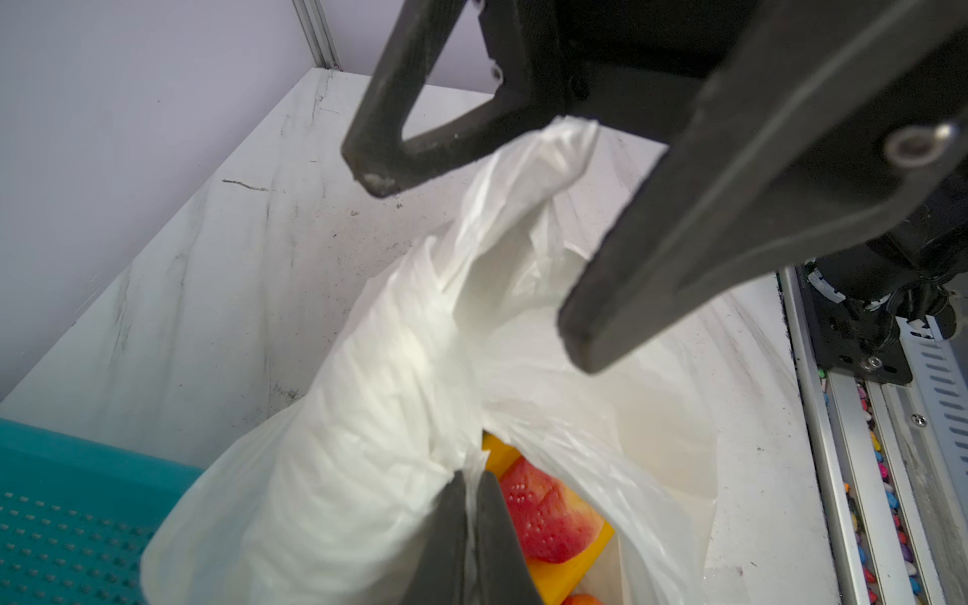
Robot: what's my move to the teal basket located at (88, 498) in my own frame, on all axes? No need to be exact. Tell me briefly.
About 0.30 m to the left, 0.17 m down and 0.12 m forward.
